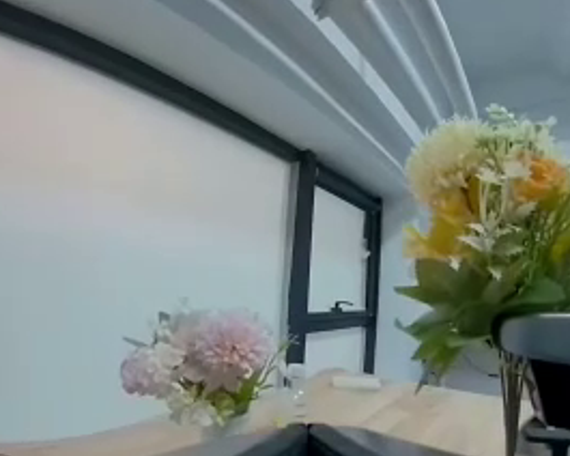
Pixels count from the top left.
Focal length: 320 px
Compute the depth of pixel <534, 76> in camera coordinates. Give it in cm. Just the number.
265.5
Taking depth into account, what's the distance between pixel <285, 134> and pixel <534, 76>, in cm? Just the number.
296.0
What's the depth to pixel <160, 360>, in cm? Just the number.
24.1
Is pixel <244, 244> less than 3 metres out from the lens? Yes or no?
yes
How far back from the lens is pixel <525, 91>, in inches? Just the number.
106.1
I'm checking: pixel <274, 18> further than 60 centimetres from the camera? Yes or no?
yes
